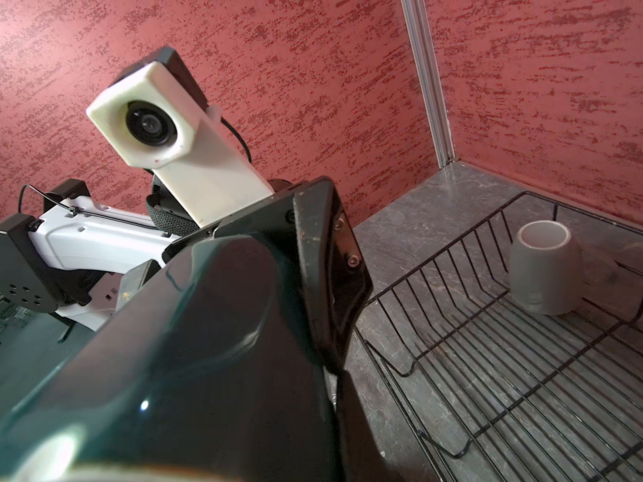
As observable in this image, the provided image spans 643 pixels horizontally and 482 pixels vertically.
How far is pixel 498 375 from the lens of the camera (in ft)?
1.225

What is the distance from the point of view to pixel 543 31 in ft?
1.340

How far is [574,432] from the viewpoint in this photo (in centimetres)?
30.7

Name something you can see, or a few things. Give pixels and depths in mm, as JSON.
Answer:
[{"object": "grey mug", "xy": [544, 271], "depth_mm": 341}]

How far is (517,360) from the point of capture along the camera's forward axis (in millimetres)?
375

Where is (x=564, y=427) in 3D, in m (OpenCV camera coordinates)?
(0.275, 0.198, 0.313)

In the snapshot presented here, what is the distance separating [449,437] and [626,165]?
45.8cm

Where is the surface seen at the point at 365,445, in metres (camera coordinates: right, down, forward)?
(0.010, 0.044, 0.064)

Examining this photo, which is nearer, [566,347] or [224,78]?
[566,347]

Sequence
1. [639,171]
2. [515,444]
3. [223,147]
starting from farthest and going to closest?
1. [639,171]
2. [515,444]
3. [223,147]

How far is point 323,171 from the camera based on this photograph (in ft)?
2.390

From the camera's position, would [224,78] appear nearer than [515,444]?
No

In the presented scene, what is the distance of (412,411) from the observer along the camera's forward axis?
386mm

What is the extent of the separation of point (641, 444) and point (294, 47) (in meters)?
0.760

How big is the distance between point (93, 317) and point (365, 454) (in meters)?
0.415

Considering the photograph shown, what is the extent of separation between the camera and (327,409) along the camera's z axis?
0.246 ft

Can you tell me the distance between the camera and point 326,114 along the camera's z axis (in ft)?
2.180

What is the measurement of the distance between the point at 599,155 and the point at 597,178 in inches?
1.84
